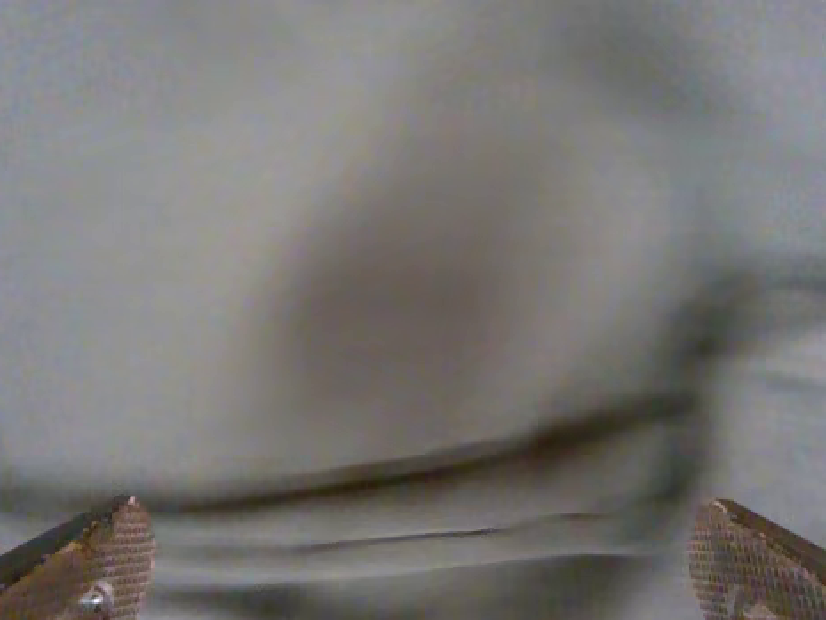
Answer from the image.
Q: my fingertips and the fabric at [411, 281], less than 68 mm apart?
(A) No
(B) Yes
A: (A)
